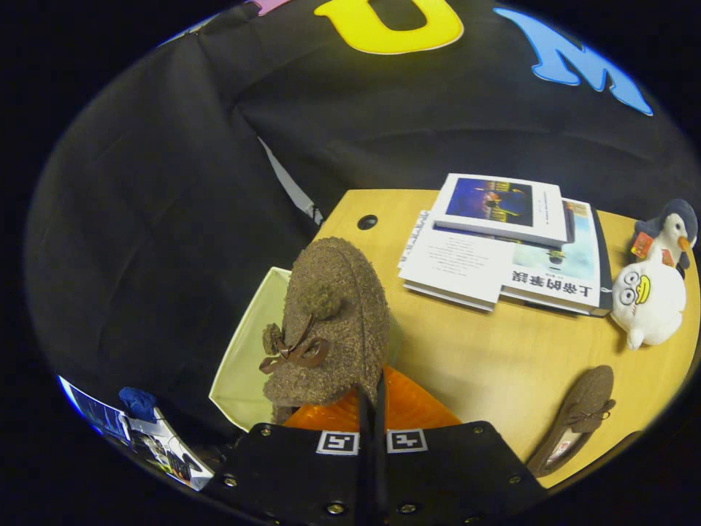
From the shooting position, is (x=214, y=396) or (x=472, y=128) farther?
(x=472, y=128)

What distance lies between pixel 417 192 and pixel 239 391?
0.703 meters

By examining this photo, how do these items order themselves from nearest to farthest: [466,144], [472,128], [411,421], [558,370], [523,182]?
[411,421], [558,370], [523,182], [472,128], [466,144]

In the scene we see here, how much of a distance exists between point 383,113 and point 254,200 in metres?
0.603

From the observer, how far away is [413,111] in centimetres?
45.6

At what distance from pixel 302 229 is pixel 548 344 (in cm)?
102.0

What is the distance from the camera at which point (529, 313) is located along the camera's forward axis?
0.316 meters

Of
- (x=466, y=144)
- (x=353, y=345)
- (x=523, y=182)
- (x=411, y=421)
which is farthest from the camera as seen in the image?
(x=466, y=144)

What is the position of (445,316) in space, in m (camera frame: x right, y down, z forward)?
(0.166, 0.109, 0.390)

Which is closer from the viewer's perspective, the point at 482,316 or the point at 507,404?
the point at 507,404

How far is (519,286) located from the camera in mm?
287

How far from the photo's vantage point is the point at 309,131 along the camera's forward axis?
2.191 feet

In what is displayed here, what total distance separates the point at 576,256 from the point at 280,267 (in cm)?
102.3

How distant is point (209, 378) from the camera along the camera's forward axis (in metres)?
0.803

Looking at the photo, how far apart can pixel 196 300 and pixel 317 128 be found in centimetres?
81.1

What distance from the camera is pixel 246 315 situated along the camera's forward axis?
35.1 centimetres

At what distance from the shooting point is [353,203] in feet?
2.454

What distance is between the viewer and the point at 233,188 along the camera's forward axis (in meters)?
0.788

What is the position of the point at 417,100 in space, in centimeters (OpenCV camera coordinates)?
(14.2, -44.3, 42.3)

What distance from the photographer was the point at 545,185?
334mm

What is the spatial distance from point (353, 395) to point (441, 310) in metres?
0.345

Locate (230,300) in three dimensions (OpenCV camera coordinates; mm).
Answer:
(-496, 169, 887)
